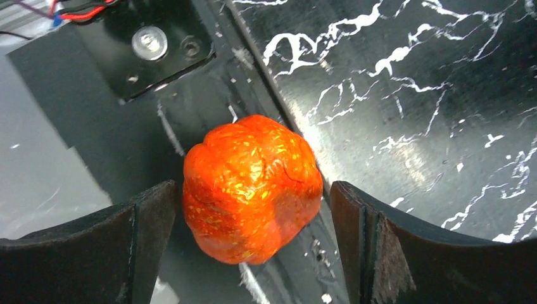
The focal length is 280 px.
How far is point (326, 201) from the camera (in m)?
0.197
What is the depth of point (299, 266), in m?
0.197
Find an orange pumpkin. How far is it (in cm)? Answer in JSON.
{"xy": [252, 187], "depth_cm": 12.5}
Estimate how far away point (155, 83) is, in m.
0.174
